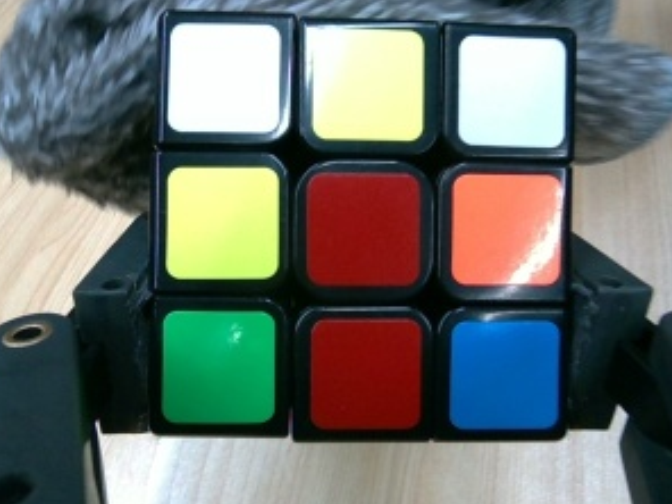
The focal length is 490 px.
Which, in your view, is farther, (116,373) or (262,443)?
(262,443)

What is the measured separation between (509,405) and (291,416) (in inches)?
1.35

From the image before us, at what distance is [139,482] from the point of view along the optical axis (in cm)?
18.9

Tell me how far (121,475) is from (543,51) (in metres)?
0.203

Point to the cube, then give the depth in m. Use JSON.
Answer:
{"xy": [366, 225], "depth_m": 0.075}

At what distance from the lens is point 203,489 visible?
18.5 centimetres

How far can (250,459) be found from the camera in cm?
18.9

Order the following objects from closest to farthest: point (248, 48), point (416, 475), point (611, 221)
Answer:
point (248, 48) → point (416, 475) → point (611, 221)

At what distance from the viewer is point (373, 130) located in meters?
0.074

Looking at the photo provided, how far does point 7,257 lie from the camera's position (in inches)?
10.46

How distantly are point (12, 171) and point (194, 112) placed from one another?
30.5 centimetres

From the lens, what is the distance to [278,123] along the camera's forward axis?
0.072 m

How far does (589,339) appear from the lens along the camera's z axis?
0.259 feet

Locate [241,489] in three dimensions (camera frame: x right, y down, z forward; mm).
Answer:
(-36, 89, 183)

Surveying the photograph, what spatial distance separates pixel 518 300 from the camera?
0.257ft

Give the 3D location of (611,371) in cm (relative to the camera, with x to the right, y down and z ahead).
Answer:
(4.4, 1.9, 8.1)

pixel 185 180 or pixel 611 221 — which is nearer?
pixel 185 180

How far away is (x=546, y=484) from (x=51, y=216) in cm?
28.0
